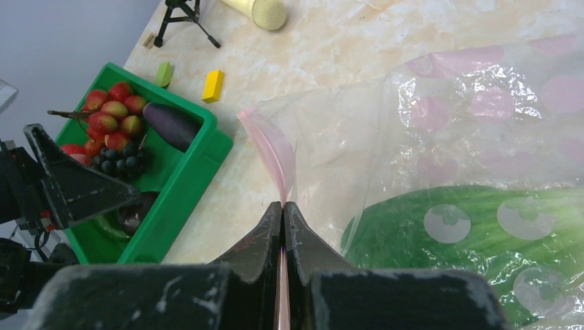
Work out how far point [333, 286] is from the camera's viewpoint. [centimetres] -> Approximately 3.2 centimetres.
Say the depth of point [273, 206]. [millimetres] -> Approximately 137 millimetres.
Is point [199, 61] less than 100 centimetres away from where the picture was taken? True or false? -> True.
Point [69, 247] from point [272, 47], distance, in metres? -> Approximately 0.476 metres.
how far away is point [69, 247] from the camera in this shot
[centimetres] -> Approximately 50.3 centimetres.
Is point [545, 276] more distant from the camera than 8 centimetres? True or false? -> True.
